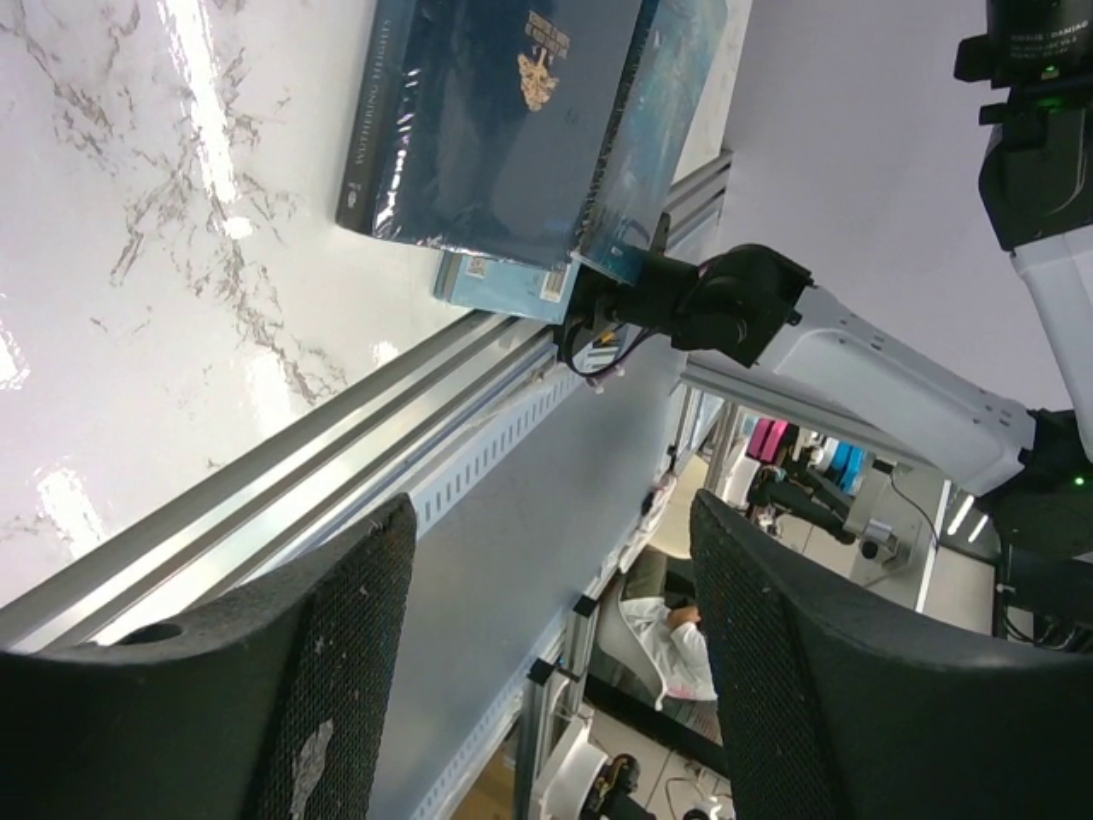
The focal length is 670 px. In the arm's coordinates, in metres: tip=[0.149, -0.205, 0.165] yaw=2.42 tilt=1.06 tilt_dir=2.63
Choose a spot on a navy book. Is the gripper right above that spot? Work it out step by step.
Navy book: at (487, 94)
Where the gripper would land: (114, 312)
Error right in the image ≈ 0.170 m
Error up in the image ≈ 0.031 m
Image right, in the arm's axes = (cos(yaw), sin(yaw)) = (cos(2.42), sin(2.42)) = (-0.751, 0.661)
Image up, in the arm's axes = (-sin(yaw), cos(yaw)) = (-0.661, -0.751)
Move = error right × image right + error up × image up = 0.170 × (-0.751, 0.661) + 0.031 × (-0.661, -0.751) = (-0.148, 0.089) m
Goal = tip + move = (0.149, -0.205) + (-0.148, 0.089) = (0.001, -0.116) m
Length of the move = √((-0.148)² + 0.089²) = 0.173 m
Lined up (within 0.02 m)? 0.173 ≥ 0.02, so no
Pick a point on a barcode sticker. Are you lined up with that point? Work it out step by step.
Barcode sticker: at (552, 291)
Where the gripper would land: (114, 312)
Error right in the image ≈ 0.260 m
Error up in the image ≈ -0.117 m (measured in the arm's xy plane; from this camera angle, the point appears above the landing spot)
Image right, in the arm's axes = (cos(yaw), sin(yaw)) = (cos(2.42), sin(2.42)) = (-0.751, 0.661)
Image up, in the arm's axes = (-sin(yaw), cos(yaw)) = (-0.661, -0.751)
Move = error right × image right + error up × image up = 0.260 × (-0.751, 0.661) + (-0.117) × (-0.661, -0.751) = (-0.118, 0.260) m
Goal = tip + move = (0.149, -0.205) + (-0.118, 0.260) = (0.031, 0.055) m
Length of the move = √((-0.118)² + 0.260²) = 0.286 m
Lined up (within 0.02 m)? 0.286 ≥ 0.02, so no
